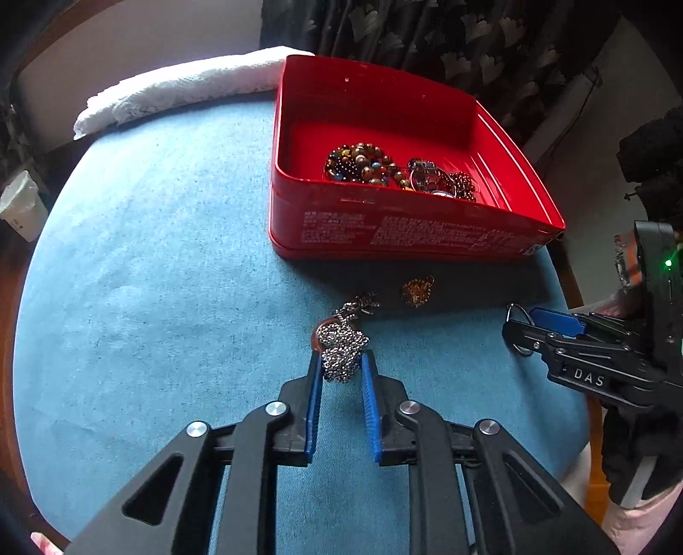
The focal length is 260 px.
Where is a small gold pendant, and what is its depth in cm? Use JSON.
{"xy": [417, 291], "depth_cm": 16.9}
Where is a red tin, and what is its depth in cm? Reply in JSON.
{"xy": [384, 231], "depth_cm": 14.8}
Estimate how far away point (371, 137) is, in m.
0.246
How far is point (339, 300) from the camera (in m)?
0.162
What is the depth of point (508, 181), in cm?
23.2
